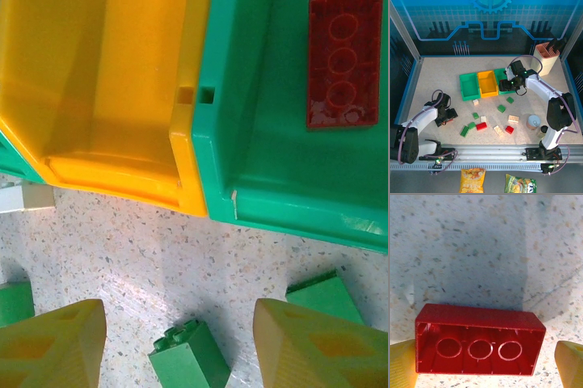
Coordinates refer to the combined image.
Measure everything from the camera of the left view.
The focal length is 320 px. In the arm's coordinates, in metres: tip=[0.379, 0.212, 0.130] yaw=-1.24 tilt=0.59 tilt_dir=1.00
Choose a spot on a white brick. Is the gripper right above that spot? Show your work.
White brick: at (23, 196)
Where the gripper would land: (249, 249)
Gap right in the image ≈ -0.161 m
Gap up in the image ≈ 0.035 m
Image right, in the arm's axes = (cos(yaw), sin(yaw)) = (cos(-1.24), sin(-1.24)) = (0.325, -0.946)
Image up, in the arm's axes = (-sin(yaw), cos(yaw)) = (0.946, 0.325)
Move = gap right × image right + gap up × image up = -0.161 × (0.325, -0.946) + 0.035 × (0.946, 0.325) = (-0.019, 0.164) m
Target = tip + move = (0.379, 0.212) + (-0.019, 0.164) = (0.360, 0.376) m
Distance to move = √((-0.019)² + 0.164²) = 0.165 m
Lined up (within 0.02 m)? 0.165 ≥ 0.02, so no
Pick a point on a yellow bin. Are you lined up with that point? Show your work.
Yellow bin: at (116, 174)
Where the gripper would land: (249, 249)
Gap right in the image ≈ -0.069 m
Gap up in the image ≈ 0.048 m
Image right, in the arm's axes = (cos(yaw), sin(yaw)) = (cos(-1.24), sin(-1.24)) = (0.325, -0.946)
Image up, in the arm's axes = (-sin(yaw), cos(yaw)) = (0.946, 0.325)
Move = gap right × image right + gap up × image up = -0.069 × (0.325, -0.946) + 0.048 × (0.946, 0.325) = (0.023, 0.081) m
Target = tip + move = (0.379, 0.212) + (0.023, 0.081) = (0.402, 0.293) m
Distance to move = √(0.023² + 0.081²) = 0.084 m
Lined up (within 0.02 m)? 0.084 ≥ 0.02, so no
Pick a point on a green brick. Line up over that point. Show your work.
Green brick: at (189, 355)
Where the gripper would land: (249, 249)
Gap right in the image ≈ -0.031 m
Gap up in the image ≈ -0.059 m
Image right, in the arm's axes = (cos(yaw), sin(yaw)) = (cos(-1.24), sin(-1.24)) = (0.325, -0.946)
Image up, in the arm's axes = (-sin(yaw), cos(yaw)) = (0.946, 0.325)
Move = gap right × image right + gap up × image up = -0.031 × (0.325, -0.946) + (-0.059) × (0.946, 0.325) = (-0.066, 0.010) m
Target = tip + move = (0.379, 0.212) + (-0.066, 0.010) = (0.313, 0.222) m
Distance to move = √((-0.066)² + 0.010²) = 0.067 m
Already lined up (within 0.02 m)? 0.067 ≥ 0.02, so no
